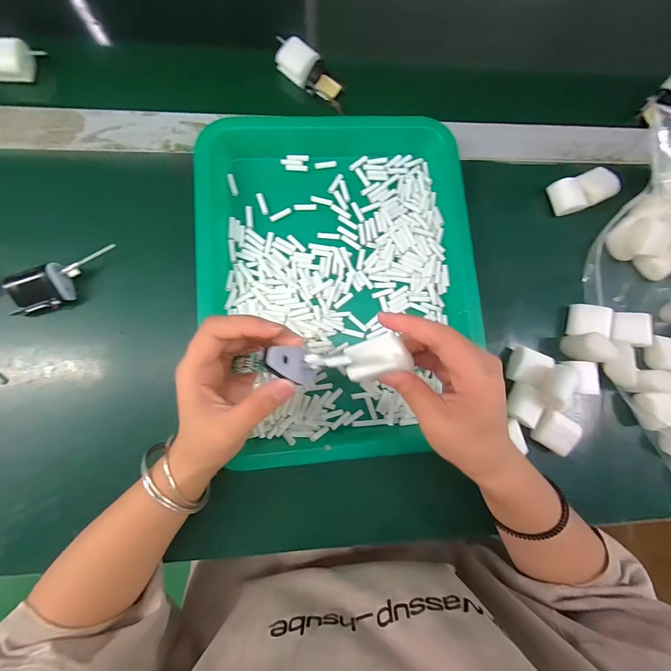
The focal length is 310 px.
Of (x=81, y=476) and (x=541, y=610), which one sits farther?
(x=81, y=476)

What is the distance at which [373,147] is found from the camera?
33.3 cm

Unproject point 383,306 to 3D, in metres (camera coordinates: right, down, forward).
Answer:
(0.049, -0.030, 0.315)

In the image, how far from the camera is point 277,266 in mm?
308

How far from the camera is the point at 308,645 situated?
20.3cm

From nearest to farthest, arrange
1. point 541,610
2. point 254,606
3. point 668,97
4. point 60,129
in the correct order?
point 541,610 → point 254,606 → point 60,129 → point 668,97

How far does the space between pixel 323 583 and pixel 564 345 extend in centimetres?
32.9

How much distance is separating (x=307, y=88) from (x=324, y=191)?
134mm

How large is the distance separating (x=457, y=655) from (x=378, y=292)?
27.2 centimetres

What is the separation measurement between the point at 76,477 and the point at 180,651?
0.596 feet

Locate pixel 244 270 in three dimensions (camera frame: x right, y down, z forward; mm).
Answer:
(-90, -65, 305)

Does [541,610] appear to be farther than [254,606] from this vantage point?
No

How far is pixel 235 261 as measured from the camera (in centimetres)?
30.8

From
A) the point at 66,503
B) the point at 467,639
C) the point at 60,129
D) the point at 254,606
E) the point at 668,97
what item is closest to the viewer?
the point at 467,639

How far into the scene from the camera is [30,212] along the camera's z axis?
0.408 metres

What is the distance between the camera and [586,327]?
324 millimetres

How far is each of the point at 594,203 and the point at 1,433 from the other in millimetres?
633

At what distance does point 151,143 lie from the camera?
32.7 cm

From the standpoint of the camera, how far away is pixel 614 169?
1.136 feet

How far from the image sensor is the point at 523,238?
361 mm

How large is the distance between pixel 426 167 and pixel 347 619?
0.417 m

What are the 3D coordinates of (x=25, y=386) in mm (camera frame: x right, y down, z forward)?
(-280, 46, 278)

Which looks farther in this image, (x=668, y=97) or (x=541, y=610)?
(x=668, y=97)
